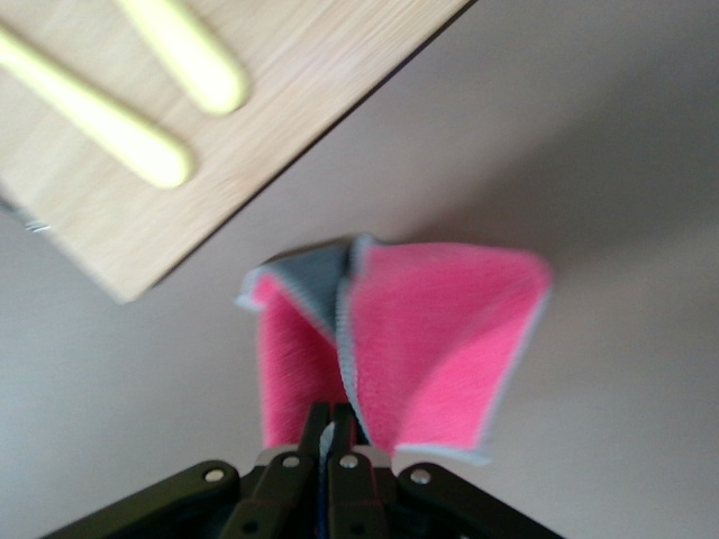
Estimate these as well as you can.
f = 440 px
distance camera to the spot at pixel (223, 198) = 22.1cm
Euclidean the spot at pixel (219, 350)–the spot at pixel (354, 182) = 13.9cm
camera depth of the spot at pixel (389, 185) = 21.9cm
